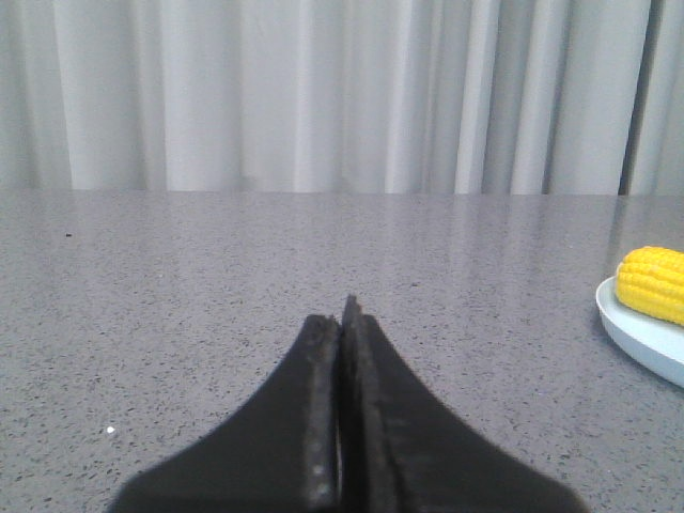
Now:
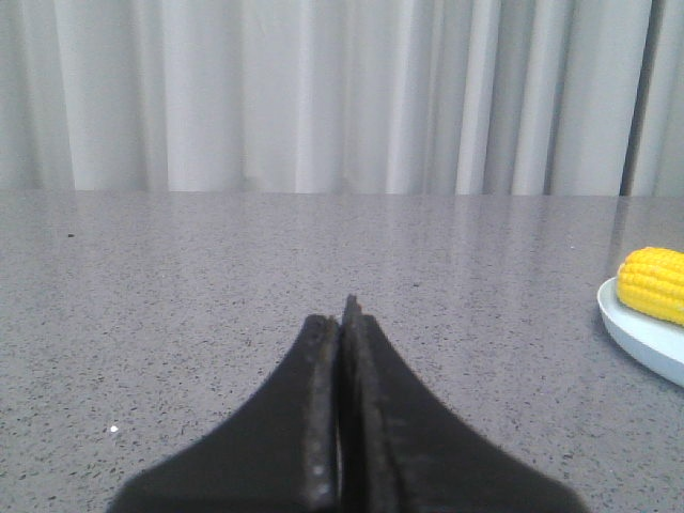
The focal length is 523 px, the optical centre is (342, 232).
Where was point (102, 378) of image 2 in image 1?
[98, 379]
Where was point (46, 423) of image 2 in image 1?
[42, 424]
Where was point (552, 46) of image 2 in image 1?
[550, 45]
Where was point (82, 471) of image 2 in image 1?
[78, 473]
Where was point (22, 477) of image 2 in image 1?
[18, 478]
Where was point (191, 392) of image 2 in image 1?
[189, 393]
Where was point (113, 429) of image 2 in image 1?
[110, 429]
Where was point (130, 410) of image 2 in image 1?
[127, 411]
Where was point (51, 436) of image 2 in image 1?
[48, 437]
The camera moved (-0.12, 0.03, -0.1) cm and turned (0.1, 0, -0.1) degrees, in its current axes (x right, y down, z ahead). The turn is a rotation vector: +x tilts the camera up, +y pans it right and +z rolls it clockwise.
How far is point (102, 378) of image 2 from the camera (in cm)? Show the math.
In image 1: (98, 379)
Lens distortion: small
Corrected for the turn = (98, 379) rotated by (-0.1, 0, 0.1) degrees = (98, 380)
Parallax in x = 98 - 102 = -4 px, too small to triangulate
Depth ~ 29.7 cm
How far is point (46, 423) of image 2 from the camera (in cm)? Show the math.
In image 1: (42, 424)
Lens distortion: small
Corrected for the turn = (42, 424) rotated by (-0.1, 0, 0.1) degrees = (41, 425)
Parallax in x = 41 - 46 = -5 px, too small to triangulate
Depth ~ 25.9 cm
